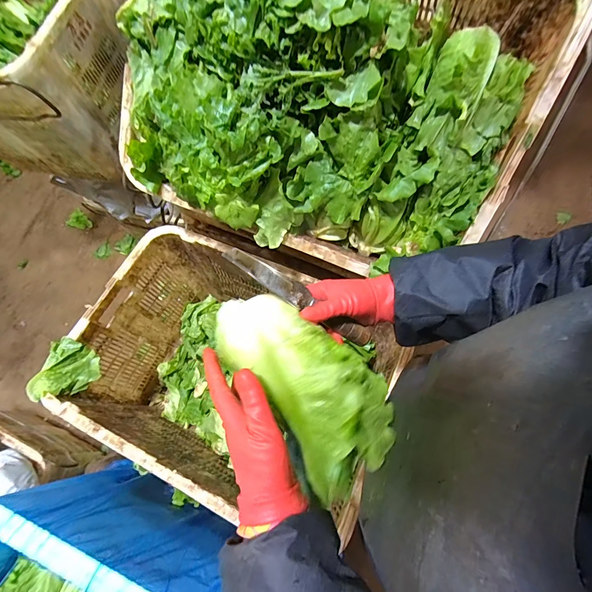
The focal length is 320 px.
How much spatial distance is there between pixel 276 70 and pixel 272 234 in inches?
9.53

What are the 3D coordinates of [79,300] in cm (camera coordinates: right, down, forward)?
(-99.0, 2.0, 146.7)

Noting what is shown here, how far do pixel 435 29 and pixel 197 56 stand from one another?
379 millimetres

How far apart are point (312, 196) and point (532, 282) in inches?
13.06

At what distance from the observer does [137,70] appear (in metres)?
0.573

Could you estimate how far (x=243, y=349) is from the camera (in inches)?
12.15

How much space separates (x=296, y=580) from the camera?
0.222 metres

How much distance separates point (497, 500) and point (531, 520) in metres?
0.021

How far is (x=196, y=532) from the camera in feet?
2.067

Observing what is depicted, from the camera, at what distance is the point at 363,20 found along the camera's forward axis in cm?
41.6

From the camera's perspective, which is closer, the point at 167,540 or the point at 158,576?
the point at 158,576

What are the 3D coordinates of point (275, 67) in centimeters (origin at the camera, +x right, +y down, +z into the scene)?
(-3.0, -32.8, 45.9)

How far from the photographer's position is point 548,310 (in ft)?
0.758

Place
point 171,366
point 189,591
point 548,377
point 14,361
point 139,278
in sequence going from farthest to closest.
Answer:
point 14,361 → point 171,366 → point 139,278 → point 189,591 → point 548,377

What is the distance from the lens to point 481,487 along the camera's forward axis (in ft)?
0.605

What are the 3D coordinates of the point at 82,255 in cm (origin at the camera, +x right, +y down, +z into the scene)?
(-103.6, -19.7, 155.7)

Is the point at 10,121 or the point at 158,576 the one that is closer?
the point at 158,576

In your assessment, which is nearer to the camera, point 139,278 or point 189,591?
point 189,591

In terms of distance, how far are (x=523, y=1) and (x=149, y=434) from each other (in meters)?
1.044

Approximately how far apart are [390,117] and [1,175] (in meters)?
2.126

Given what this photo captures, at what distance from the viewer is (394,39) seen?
0.434 metres

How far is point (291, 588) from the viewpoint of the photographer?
0.721 feet

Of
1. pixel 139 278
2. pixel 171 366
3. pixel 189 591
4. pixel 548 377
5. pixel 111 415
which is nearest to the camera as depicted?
pixel 548 377
